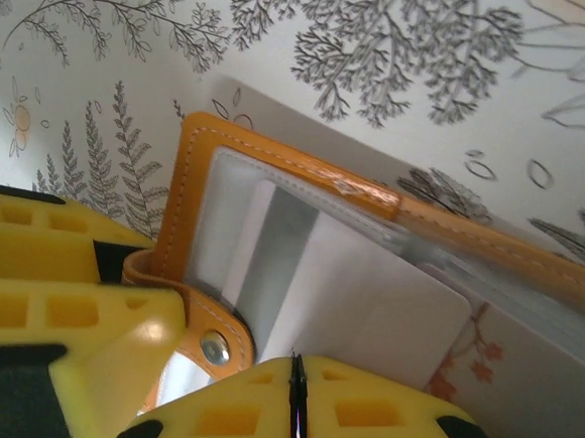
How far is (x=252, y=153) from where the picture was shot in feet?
0.306

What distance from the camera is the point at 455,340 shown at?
0.070m

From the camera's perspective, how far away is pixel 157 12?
0.121m

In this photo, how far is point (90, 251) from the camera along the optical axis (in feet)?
0.357

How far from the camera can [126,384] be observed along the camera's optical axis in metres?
0.085

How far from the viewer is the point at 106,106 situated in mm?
141

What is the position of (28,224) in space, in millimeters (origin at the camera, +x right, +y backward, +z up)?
(-73, -109, -1)

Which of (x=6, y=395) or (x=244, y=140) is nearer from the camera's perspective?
(x=6, y=395)

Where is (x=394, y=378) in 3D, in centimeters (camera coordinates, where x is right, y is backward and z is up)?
(2.0, -7.8, -3.2)

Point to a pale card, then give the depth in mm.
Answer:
[371, 305], 79 mm

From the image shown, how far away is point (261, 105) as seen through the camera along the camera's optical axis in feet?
0.344

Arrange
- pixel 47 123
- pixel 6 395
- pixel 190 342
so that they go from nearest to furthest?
pixel 6 395 → pixel 190 342 → pixel 47 123

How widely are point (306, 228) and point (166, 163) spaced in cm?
6.4

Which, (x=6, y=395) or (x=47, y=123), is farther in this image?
(x=47, y=123)

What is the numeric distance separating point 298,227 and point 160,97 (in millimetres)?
70

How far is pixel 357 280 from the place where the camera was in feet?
0.262

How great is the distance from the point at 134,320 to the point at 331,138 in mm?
62

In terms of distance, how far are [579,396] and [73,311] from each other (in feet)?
0.312
